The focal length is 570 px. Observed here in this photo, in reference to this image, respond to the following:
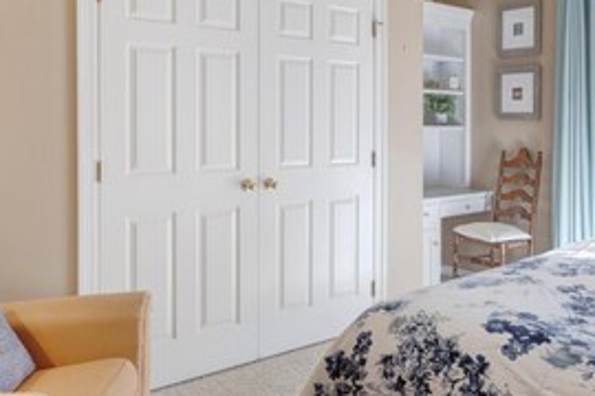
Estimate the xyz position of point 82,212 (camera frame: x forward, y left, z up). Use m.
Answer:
(2.73, 0.88, -0.04)

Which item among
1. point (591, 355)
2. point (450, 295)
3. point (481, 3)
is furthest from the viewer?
point (481, 3)

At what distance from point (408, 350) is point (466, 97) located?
3336 millimetres

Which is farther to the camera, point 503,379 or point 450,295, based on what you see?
point 450,295

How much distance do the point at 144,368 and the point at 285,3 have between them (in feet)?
6.30

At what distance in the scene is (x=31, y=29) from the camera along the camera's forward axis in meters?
2.57

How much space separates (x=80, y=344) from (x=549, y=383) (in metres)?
1.59

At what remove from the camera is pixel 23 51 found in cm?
257

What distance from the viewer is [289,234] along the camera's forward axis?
3.26 m

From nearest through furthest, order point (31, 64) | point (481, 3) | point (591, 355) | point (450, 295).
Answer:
point (591, 355) → point (450, 295) → point (31, 64) → point (481, 3)

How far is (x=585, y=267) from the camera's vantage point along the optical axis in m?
1.77

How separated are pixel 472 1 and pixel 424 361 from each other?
3717 millimetres

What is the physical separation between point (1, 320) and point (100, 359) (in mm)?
318

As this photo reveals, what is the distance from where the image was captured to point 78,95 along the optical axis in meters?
2.67

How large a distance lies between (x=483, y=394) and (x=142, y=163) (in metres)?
2.03

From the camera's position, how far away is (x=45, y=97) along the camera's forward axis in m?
2.63

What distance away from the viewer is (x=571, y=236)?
355 cm

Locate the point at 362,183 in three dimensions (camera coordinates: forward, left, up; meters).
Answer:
(3.47, -0.42, 0.10)

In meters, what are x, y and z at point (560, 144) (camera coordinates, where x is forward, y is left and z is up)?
(3.58, -1.80, 0.36)

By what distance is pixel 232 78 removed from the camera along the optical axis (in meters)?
2.98

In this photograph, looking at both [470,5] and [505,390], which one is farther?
[470,5]

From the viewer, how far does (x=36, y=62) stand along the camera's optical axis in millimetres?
2597

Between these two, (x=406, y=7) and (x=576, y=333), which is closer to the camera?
(x=576, y=333)
